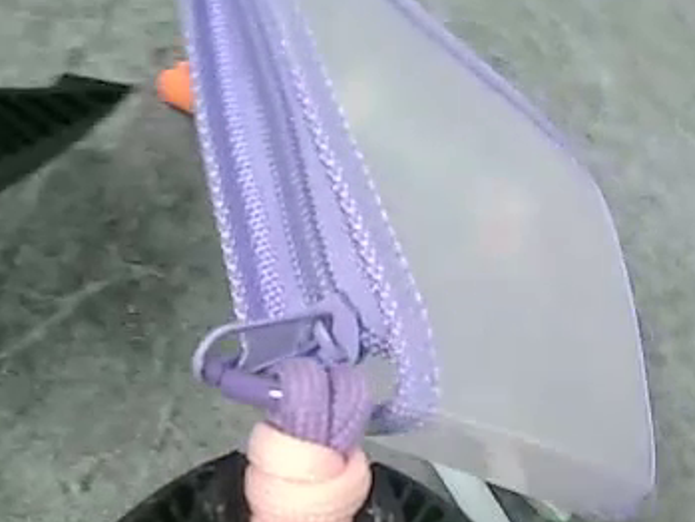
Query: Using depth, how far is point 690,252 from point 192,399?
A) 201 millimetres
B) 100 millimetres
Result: A) 201 millimetres
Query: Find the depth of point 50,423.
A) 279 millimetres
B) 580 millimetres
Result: A) 279 millimetres
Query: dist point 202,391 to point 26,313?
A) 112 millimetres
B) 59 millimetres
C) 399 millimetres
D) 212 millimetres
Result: B) 59 millimetres
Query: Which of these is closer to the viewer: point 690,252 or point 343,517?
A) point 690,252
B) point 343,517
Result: B) point 343,517
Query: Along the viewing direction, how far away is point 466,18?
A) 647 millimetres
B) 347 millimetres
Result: B) 347 millimetres
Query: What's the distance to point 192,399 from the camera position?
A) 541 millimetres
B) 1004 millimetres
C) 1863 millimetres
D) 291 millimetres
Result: D) 291 millimetres
